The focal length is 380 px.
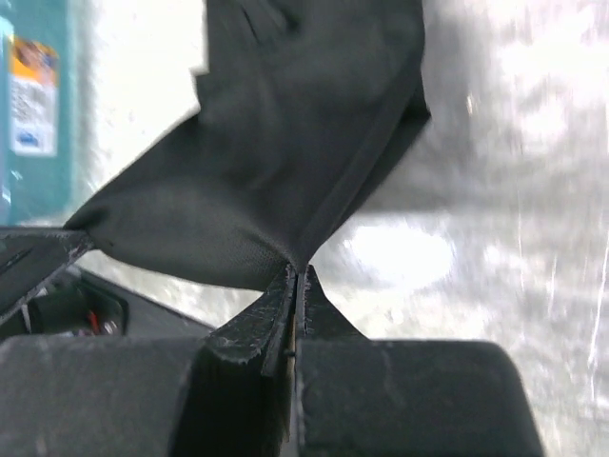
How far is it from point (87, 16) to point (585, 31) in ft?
1.619

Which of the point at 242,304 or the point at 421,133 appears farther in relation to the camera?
the point at 242,304

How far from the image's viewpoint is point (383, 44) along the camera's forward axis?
24.1cm

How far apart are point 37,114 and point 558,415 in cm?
57.0

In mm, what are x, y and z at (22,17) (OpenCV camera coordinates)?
(-314, -226, 402)

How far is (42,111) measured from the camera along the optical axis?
0.437 m

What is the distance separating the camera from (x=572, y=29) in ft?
0.643

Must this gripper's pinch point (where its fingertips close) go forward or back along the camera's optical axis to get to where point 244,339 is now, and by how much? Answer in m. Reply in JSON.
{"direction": "back", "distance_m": 0.073}

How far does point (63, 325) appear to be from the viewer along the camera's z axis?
0.466m

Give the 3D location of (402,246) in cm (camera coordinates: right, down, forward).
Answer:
(6.3, 1.4, 26.3)

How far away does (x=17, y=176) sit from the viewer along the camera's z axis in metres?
0.431

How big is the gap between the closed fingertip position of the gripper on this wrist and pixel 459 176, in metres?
0.141

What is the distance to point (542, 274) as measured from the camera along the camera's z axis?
218 mm

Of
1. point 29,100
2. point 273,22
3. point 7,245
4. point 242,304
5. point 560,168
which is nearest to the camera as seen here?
point 560,168

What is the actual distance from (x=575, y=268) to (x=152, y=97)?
396 mm

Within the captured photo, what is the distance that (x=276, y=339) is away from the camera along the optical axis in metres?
0.077

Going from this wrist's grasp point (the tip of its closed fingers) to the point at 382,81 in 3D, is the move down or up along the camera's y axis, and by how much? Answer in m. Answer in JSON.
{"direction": "up", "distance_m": 0.112}

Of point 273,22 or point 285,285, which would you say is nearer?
point 285,285

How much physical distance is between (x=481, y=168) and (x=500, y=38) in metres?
0.074

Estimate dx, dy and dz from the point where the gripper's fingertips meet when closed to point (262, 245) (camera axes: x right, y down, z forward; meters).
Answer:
(-0.016, -0.011, 0.009)

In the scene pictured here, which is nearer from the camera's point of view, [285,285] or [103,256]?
[285,285]

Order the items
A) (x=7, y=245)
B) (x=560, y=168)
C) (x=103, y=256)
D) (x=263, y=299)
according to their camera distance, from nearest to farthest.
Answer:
(x=263, y=299) → (x=560, y=168) → (x=7, y=245) → (x=103, y=256)

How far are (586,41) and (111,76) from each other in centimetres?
44.3

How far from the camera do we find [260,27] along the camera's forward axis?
0.295 meters

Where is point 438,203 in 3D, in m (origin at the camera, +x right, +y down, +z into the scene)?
(0.083, -0.015, 0.245)

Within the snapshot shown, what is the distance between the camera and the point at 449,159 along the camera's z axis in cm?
23.8
